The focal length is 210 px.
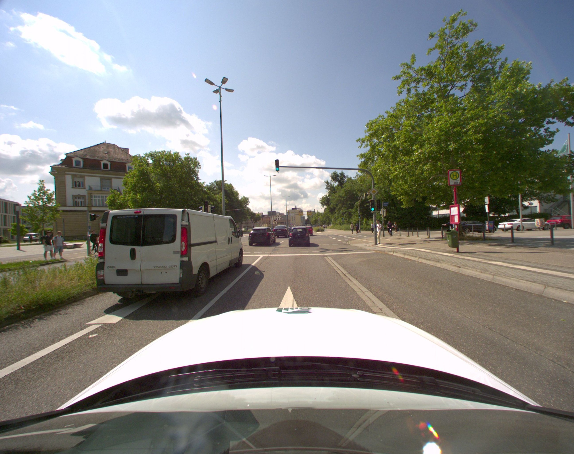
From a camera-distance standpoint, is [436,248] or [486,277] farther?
[436,248]

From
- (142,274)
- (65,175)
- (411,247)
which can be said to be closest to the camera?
(142,274)

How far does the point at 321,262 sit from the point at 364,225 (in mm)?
36685

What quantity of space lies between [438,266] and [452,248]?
3.59 metres

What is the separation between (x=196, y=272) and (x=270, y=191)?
4203 cm

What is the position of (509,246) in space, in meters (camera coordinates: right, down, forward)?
(9.15, 0.86, 8.98)

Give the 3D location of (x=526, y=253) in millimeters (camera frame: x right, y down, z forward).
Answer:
(7902, 924, 7195)

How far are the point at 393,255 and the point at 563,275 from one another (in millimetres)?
5246

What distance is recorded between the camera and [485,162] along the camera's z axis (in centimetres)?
1172

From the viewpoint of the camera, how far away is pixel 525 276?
182 inches

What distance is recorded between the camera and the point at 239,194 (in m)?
76.2

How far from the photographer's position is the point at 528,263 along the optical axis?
5.80 meters

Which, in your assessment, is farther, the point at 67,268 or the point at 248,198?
the point at 248,198

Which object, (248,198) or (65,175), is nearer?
(65,175)

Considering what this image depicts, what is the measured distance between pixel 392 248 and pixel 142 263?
1165cm

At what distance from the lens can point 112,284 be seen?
152 inches

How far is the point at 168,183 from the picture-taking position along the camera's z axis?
4017 centimetres

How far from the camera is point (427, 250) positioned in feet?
31.0

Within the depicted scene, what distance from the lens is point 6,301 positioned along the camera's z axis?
144 inches

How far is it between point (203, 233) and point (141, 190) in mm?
37832

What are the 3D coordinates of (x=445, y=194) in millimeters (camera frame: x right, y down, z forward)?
(13153, -2626, 18276)

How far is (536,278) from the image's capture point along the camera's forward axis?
14.5ft

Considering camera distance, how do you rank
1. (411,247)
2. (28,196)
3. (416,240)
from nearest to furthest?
1. (411,247)
2. (416,240)
3. (28,196)
